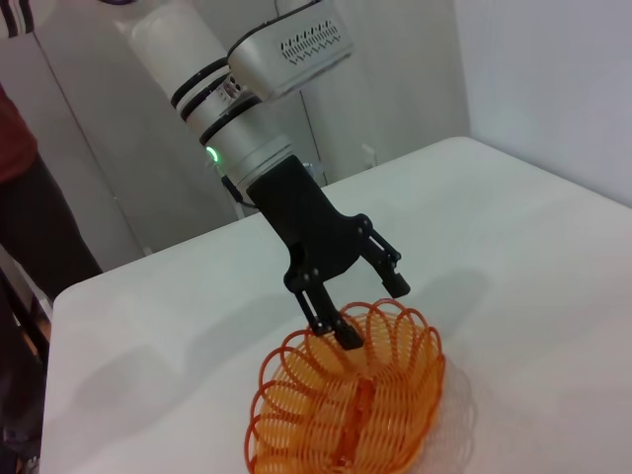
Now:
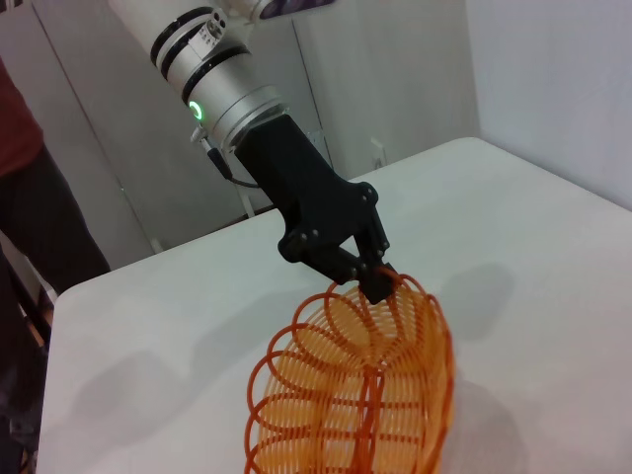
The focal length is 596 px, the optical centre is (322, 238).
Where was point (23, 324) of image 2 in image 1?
[17, 332]
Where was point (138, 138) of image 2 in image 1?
[130, 146]
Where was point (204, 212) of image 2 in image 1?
[197, 220]
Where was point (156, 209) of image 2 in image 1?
[149, 217]
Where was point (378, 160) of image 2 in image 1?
[369, 164]
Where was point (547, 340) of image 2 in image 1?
[540, 325]
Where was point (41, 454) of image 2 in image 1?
[44, 446]
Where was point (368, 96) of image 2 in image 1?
[359, 102]
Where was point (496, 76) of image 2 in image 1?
[485, 75]
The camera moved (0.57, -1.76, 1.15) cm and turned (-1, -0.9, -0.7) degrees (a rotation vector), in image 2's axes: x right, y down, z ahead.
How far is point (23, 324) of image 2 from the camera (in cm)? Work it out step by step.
In image 1: (17, 332)
Lens distortion: small
With the camera's turn undone = (17, 332) rotated by (1, 0.9, 0.7) degrees = (28, 317)
Parallax in y = 317 − 324 = -7 px, too small to triangulate
Estimated depth ≈ 140.9 cm
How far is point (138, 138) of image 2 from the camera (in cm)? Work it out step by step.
In image 1: (130, 146)
Lens distortion: small
With the camera's turn undone = (130, 146) rotated by (1, 0.9, 0.7) degrees = (141, 134)
Parallax in y = 134 − 138 = -4 px, too small to triangulate
Estimated depth ≈ 193.3 cm
